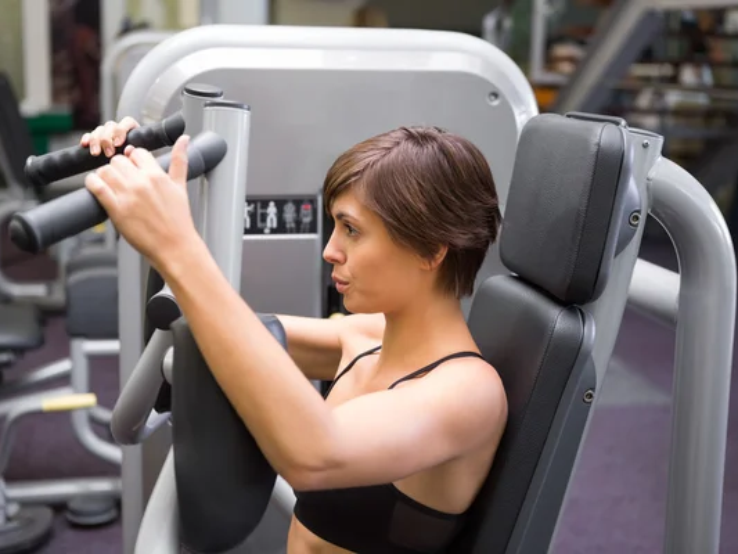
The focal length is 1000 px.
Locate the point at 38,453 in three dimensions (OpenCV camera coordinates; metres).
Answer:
(-1.01, 0.54, 3.06)

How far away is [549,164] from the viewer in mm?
1085

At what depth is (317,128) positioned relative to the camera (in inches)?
61.6

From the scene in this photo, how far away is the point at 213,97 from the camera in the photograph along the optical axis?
1054 millimetres

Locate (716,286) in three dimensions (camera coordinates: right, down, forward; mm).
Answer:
(395, 10, 1132)

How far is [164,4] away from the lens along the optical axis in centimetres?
850

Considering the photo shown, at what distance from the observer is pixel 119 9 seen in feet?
25.7

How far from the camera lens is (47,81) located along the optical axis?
786cm

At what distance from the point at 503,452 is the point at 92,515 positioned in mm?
1785

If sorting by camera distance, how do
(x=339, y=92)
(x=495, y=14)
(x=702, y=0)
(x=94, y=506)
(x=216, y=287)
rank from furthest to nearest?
(x=495, y=14) → (x=702, y=0) → (x=94, y=506) → (x=339, y=92) → (x=216, y=287)

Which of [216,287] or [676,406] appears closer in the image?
[216,287]

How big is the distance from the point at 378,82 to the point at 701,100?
233 inches

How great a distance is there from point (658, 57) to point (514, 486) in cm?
612

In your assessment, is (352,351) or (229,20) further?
(229,20)

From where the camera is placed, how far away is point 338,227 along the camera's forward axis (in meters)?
1.08

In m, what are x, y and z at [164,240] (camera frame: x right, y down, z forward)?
(-0.17, -0.03, 0.84)

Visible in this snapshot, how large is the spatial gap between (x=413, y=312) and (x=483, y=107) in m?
0.63

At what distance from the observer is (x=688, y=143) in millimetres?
6917

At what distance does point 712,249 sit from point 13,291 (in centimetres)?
396

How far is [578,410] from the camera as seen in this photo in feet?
3.53

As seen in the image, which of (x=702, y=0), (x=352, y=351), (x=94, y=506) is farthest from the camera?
(x=702, y=0)

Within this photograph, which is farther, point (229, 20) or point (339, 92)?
point (229, 20)

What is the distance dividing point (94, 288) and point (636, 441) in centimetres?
181
